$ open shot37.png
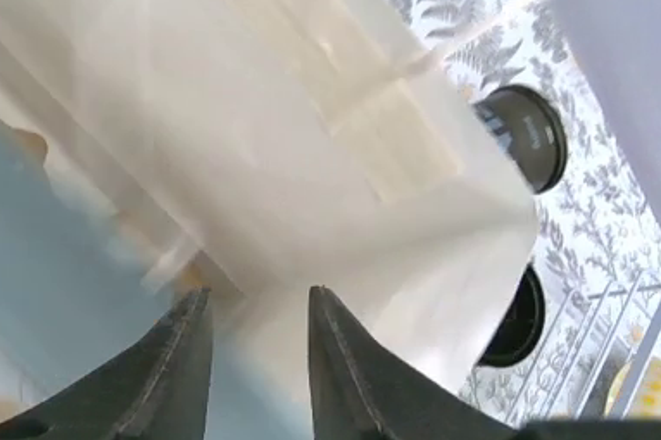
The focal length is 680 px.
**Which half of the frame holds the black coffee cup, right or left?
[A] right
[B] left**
A

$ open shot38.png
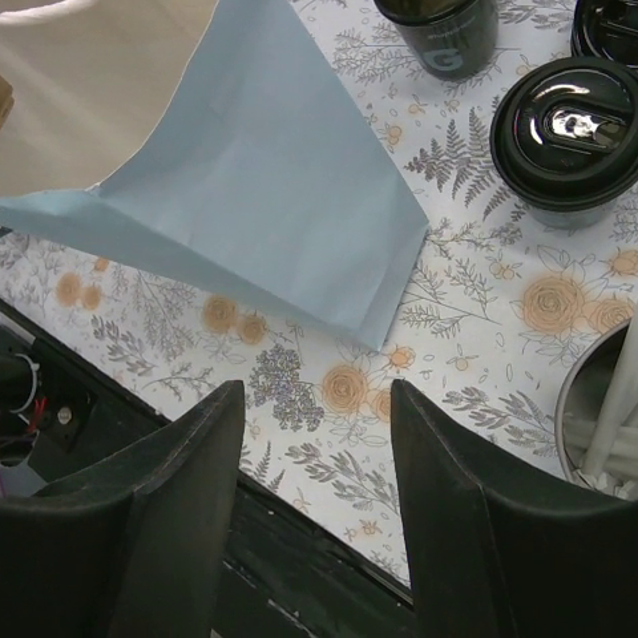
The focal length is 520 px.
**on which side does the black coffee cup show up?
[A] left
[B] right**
B

